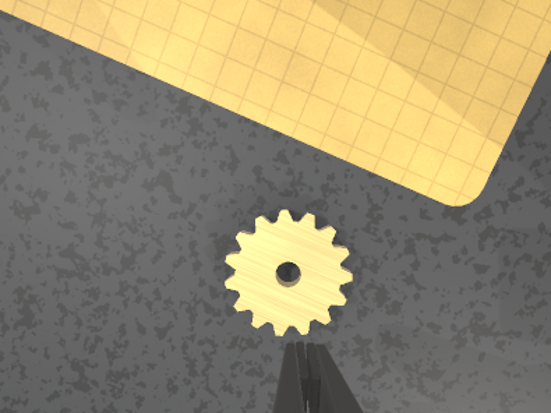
How far does the camera sit from the gear? Tell me briefly.
It's roughly 179 millimetres from the lens.

The point at (109, 129) closer than 50 millimetres to the fingertips? Yes or no?
no

Is the gear left or right of the gripper, and by how much? Tell me briefly.
3 millimetres left or so.

fingertips to the point at (136, 325), forward component along the gripper's pointing direction only? Tell me briefly.
Around 69 millimetres forward.

How far is the point at (136, 325) laterally from where the fingertips are? Tell me briefly.
Around 75 millimetres left.

